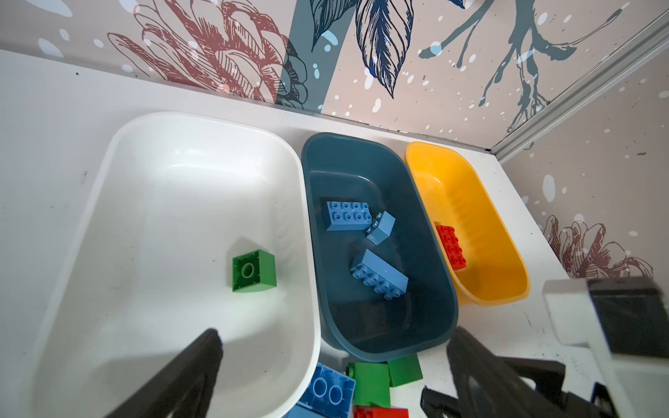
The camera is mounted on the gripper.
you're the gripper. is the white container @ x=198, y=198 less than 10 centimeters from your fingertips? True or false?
false
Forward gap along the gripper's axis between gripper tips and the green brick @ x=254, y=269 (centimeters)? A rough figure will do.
12 centimeters
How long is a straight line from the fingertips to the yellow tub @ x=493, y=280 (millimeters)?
384 millimeters
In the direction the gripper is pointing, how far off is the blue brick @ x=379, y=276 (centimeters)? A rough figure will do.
15 centimeters
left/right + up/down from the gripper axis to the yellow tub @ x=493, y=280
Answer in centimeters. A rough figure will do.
right: 26 centimeters, down: 18 centimeters
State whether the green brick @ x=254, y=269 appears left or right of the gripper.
left
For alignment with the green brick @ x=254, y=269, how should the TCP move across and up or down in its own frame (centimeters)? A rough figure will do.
left: 7 centimeters, down: 7 centimeters
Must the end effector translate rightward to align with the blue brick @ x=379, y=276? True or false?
true
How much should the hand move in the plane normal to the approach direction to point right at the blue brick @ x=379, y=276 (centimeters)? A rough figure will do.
right: 6 centimeters, down: 11 centimeters
